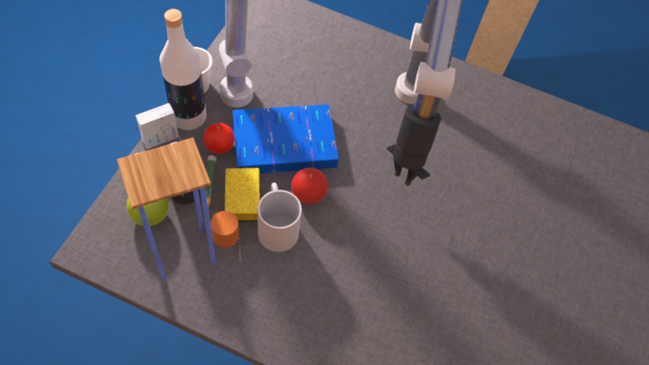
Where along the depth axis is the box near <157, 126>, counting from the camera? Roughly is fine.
1.3 meters
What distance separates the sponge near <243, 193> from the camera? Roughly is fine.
1.3 meters
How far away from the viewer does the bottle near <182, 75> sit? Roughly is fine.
1.3 meters
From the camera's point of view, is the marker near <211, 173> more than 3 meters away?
No
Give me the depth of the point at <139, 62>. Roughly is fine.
2.7 meters
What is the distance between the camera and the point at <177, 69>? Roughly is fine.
1.2 meters
